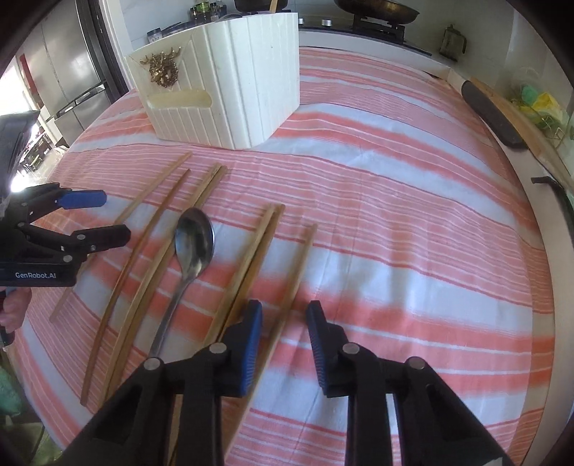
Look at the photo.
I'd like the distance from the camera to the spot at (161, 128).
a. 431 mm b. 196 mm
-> b
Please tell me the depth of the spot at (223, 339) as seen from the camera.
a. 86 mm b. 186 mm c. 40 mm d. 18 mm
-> a
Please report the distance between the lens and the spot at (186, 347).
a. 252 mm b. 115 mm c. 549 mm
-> b
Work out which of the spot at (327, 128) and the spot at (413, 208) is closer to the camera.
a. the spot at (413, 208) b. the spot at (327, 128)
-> a
